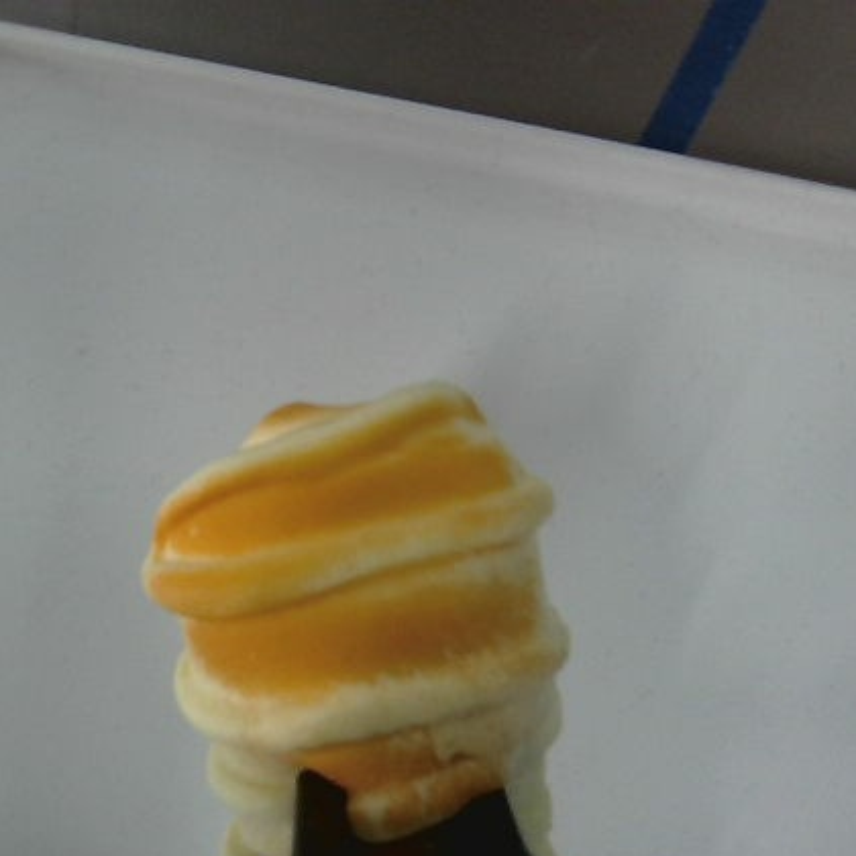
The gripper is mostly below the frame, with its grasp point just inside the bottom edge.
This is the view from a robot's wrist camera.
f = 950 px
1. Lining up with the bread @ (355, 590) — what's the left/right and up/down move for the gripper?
Left 0.8 cm and up 4.4 cm.
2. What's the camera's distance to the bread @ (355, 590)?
14.4 cm.
